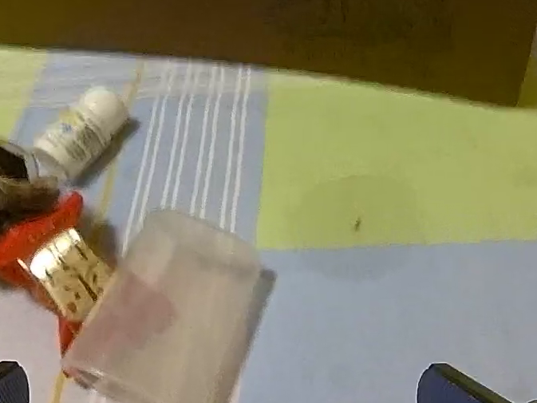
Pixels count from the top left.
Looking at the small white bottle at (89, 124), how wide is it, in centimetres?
around 2.9 cm
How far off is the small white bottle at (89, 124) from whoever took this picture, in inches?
around 11.3 in
